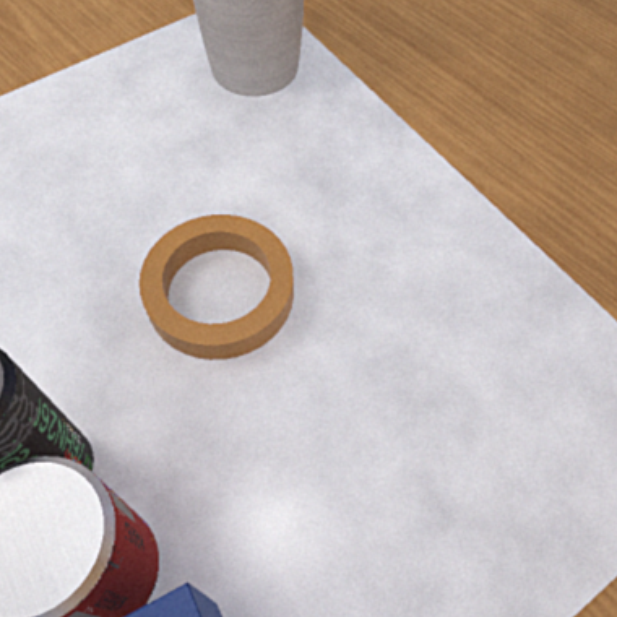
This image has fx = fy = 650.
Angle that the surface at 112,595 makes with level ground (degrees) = 90
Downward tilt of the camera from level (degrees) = 61
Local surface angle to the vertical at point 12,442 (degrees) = 0
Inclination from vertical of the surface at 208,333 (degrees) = 90
